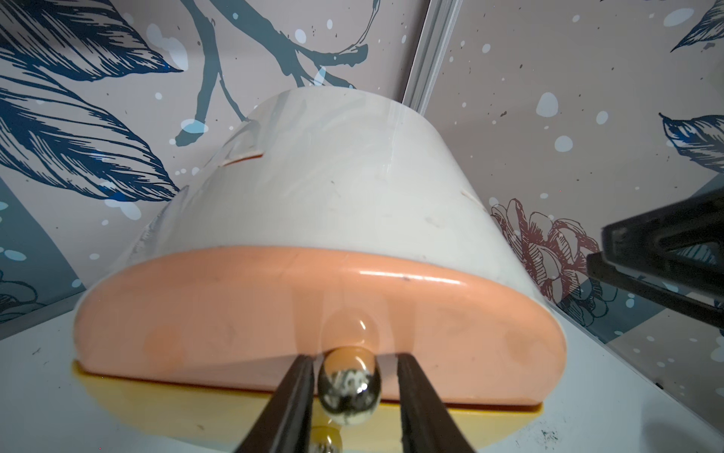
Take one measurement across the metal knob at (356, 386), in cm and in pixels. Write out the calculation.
Physical size ≈ 2.0 cm
Endpoints: (317, 386), (381, 386)
Size in the image = 381 - 317 = 64 px
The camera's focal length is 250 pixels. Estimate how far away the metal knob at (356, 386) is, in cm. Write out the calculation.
Depth = focal length * physical size / size in the image = 250 * 2.0 / 64 = 7.8 cm
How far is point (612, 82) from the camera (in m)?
0.338
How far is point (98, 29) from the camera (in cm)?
23.0
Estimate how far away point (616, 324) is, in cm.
42.6
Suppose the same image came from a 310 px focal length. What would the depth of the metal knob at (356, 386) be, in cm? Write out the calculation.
Depth = focal length * physical size / size in the image = 310 * 2.0 / 64 = 9.7 cm
